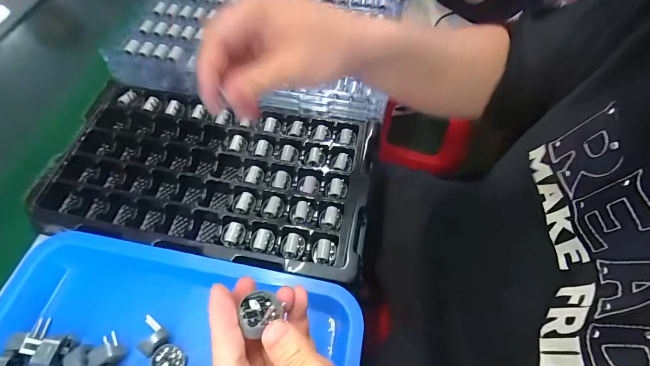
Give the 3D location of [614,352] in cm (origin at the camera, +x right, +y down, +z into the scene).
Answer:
(17.9, 10.5, 20.4)

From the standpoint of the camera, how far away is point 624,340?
20.1 cm

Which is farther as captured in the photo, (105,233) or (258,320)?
(105,233)

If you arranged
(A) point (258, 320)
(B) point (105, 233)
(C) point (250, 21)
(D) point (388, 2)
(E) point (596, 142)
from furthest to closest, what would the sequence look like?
(D) point (388, 2) → (B) point (105, 233) → (E) point (596, 142) → (C) point (250, 21) → (A) point (258, 320)

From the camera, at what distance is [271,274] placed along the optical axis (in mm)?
319

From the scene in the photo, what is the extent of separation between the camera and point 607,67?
0.863ft

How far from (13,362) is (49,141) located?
1.686 metres

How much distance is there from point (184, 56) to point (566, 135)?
43.7cm

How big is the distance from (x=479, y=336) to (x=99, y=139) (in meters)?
0.517

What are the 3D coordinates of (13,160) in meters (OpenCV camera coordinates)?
(-1.308, -0.094, 1.389)

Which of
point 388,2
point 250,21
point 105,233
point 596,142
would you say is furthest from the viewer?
point 388,2

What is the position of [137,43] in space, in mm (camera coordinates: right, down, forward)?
(-247, -183, 436)

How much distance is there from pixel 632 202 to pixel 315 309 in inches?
10.62

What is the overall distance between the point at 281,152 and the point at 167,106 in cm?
16.7

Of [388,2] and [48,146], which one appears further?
[48,146]

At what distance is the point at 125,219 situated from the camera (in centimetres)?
38.1

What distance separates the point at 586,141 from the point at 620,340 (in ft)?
0.497

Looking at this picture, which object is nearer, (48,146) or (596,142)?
(596,142)

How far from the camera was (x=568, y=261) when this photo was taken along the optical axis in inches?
11.27

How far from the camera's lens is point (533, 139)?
0.330m

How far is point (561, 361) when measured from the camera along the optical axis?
0.780 feet

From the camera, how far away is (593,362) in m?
0.215

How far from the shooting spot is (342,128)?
419 millimetres
